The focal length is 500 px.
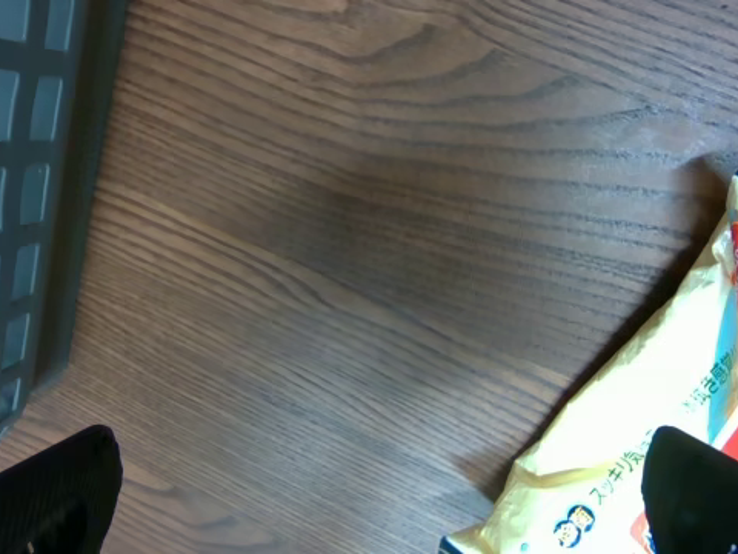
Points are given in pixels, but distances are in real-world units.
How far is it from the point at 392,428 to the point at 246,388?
8.2 centimetres

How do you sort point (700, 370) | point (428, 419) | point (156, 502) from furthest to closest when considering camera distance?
1. point (156, 502)
2. point (428, 419)
3. point (700, 370)

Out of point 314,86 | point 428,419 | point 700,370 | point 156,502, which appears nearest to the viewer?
point 700,370

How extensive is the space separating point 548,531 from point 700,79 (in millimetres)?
196

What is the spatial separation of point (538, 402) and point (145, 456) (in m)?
0.229

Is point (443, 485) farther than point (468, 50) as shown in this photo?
Yes

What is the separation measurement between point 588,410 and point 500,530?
2.61 inches

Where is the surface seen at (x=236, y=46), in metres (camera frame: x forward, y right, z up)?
(0.231, -0.062, 0.107)

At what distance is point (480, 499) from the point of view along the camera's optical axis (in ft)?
0.835

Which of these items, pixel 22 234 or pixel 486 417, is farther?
pixel 486 417

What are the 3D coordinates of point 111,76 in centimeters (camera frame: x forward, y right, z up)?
(24.2, -12.5, 9.7)

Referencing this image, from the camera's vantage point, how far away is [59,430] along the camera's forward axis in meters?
0.309

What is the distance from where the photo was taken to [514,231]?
0.727 feet

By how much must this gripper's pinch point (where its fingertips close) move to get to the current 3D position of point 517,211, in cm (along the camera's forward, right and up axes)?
(12.4, 6.6, 6.3)

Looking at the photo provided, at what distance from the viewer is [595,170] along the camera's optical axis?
0.684 ft

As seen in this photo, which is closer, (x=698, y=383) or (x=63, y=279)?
(x=698, y=383)

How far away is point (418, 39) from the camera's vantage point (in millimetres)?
213

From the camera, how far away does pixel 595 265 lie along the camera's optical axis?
21.7cm

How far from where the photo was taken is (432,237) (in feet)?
0.756

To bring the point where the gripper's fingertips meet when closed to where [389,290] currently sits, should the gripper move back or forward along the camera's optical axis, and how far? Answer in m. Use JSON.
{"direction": "forward", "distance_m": 0.145}

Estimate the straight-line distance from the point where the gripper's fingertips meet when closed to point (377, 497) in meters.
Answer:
0.193

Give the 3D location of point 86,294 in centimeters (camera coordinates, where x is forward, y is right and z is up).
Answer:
(28.1, -15.9, -1.0)

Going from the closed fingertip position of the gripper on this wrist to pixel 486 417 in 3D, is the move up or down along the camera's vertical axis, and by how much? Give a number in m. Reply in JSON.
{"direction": "down", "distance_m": 0.035}

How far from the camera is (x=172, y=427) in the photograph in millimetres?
289

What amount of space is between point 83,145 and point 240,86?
8.2cm

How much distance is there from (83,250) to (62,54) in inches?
4.32

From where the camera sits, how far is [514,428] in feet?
0.794
